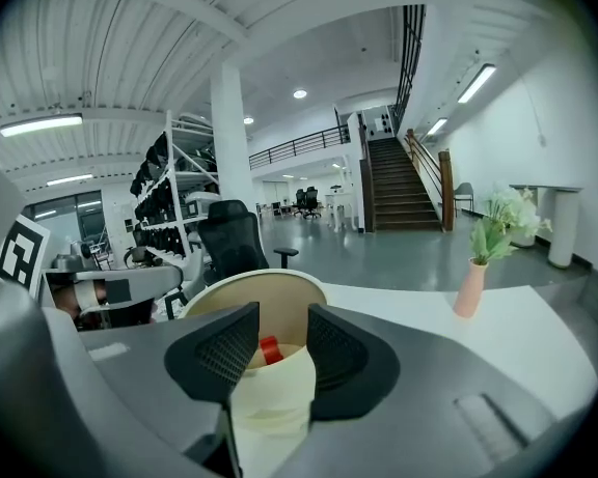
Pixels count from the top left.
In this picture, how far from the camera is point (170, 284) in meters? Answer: ~0.13 metres
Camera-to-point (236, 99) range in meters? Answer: ~1.13 metres
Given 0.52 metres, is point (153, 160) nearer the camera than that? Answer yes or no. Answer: No
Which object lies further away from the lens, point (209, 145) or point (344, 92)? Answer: Point (344, 92)
